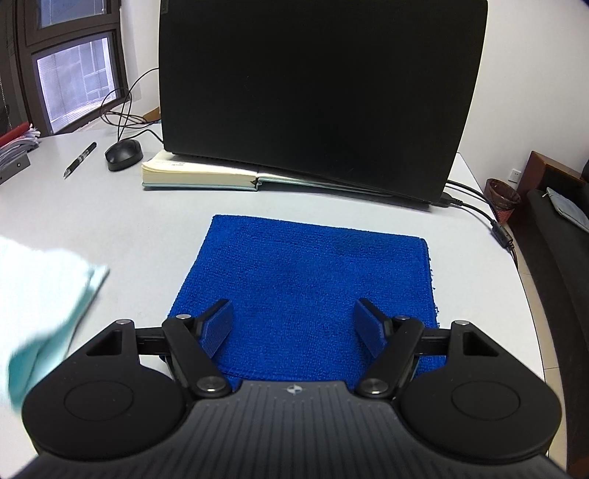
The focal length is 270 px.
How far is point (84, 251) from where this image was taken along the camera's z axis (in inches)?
8.59

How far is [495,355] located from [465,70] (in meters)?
0.223

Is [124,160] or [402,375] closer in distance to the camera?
[402,375]

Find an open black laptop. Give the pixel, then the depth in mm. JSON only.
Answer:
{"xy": [317, 92], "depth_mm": 219}

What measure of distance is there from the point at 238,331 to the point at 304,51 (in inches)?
8.73

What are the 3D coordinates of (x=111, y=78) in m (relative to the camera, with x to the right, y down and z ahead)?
(-1.122, -1.006, 1.229)

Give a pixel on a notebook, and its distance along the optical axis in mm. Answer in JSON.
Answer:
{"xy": [199, 177], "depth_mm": 282}

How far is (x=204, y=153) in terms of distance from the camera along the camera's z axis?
285 mm

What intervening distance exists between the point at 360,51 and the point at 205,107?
6.33 inches

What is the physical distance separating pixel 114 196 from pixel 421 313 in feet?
1.137

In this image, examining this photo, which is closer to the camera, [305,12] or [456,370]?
[456,370]

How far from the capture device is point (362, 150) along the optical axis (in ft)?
0.801

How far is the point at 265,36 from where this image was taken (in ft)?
0.636

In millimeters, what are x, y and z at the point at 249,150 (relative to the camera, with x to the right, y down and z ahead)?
(-43, -92, 273)

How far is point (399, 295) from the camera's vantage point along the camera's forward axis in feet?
0.523

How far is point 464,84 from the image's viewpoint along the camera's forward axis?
174 mm

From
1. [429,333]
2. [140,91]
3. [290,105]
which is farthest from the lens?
[140,91]

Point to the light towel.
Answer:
(44, 295)

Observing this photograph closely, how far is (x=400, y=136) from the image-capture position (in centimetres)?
22.4

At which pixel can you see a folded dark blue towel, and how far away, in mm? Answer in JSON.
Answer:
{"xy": [313, 287], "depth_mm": 165}

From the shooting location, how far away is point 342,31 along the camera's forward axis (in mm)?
178
